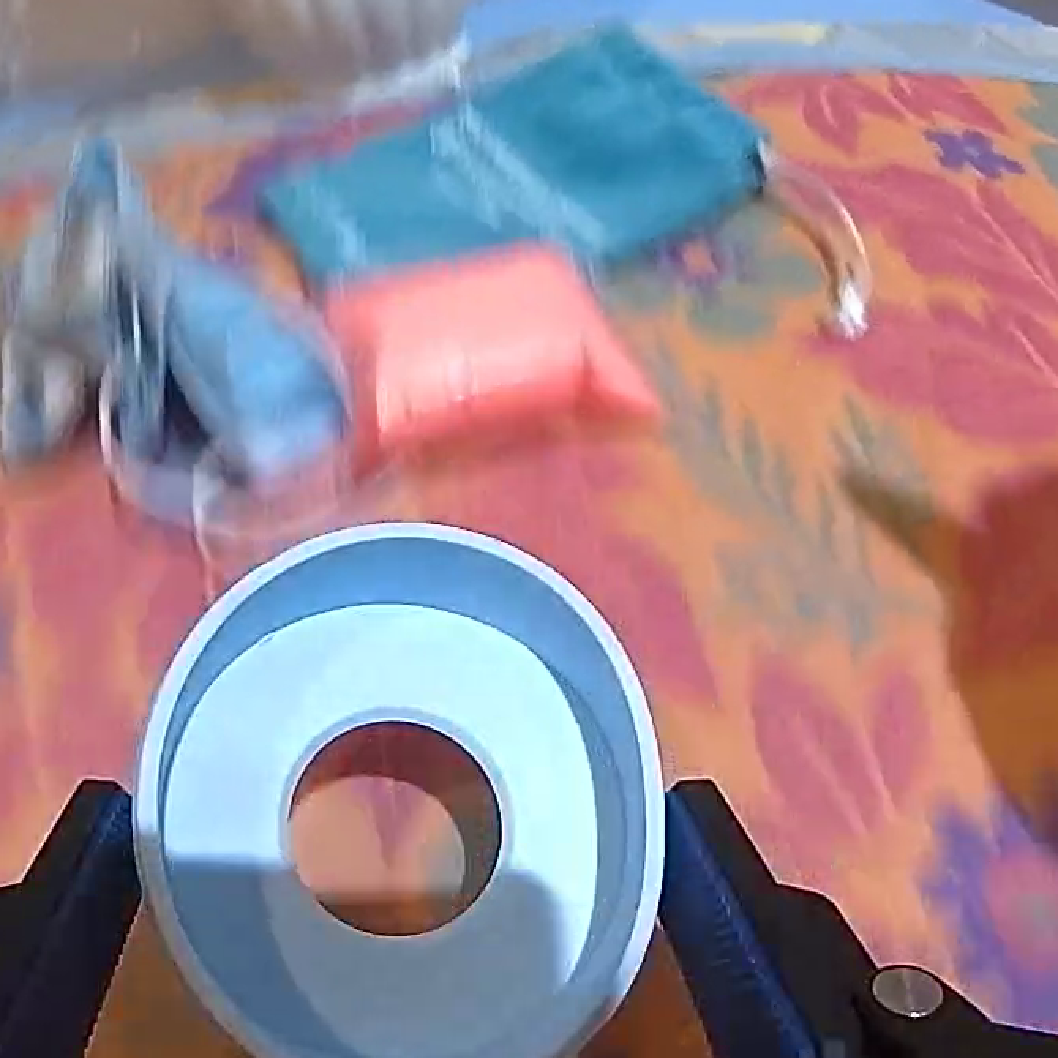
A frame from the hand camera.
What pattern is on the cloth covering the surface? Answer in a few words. Flowers and leaves
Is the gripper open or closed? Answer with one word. Open
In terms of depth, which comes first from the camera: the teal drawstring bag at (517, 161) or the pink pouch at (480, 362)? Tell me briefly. The pink pouch, it seems.
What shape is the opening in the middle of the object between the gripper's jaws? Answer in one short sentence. The opening is round.
